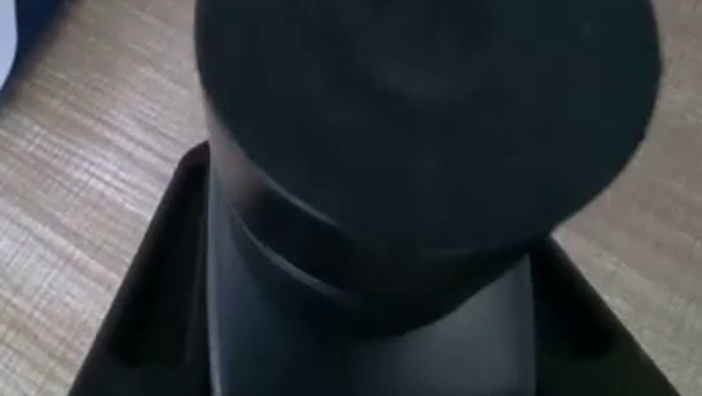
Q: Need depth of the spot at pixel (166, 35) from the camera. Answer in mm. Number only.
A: 196
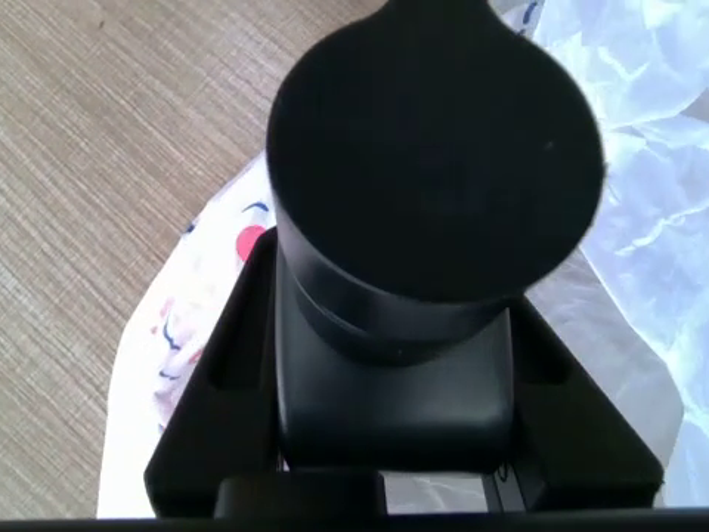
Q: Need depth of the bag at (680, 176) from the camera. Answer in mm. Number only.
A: 176
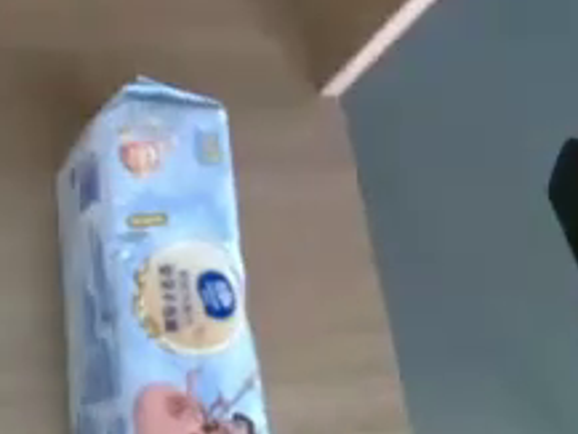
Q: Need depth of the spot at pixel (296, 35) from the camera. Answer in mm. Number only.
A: 633
